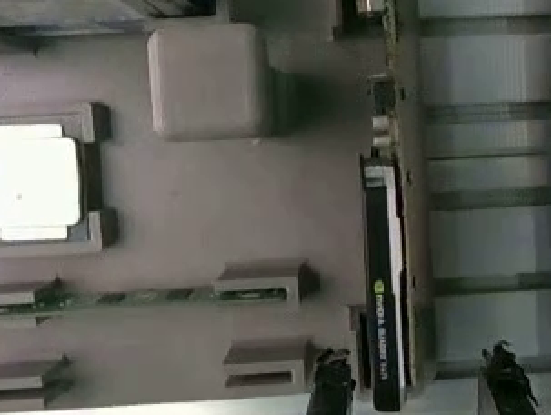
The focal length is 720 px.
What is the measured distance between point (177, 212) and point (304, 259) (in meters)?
0.061

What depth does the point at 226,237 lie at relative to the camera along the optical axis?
0.331m

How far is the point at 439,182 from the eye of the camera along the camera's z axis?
0.324m

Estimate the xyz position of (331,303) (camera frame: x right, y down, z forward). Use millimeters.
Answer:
(26, 43, 329)

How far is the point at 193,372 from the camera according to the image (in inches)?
13.27

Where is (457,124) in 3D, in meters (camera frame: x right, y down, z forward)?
(0.083, -0.038, 0.320)

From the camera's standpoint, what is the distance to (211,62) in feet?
0.599

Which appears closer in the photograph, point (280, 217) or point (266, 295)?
point (266, 295)

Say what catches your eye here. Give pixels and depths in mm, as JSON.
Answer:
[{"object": "gpu", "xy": [380, 272], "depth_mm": 248}]

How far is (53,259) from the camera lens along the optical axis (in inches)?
13.30

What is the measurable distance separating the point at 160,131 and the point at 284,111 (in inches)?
5.51

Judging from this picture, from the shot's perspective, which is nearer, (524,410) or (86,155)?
(524,410)

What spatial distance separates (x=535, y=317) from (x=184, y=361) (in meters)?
0.162

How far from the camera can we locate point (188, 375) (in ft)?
1.107

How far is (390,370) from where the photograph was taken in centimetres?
25.4

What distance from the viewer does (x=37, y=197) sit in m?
0.322

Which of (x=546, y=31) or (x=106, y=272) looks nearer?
(x=546, y=31)

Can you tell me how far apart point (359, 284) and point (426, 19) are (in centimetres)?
12.5
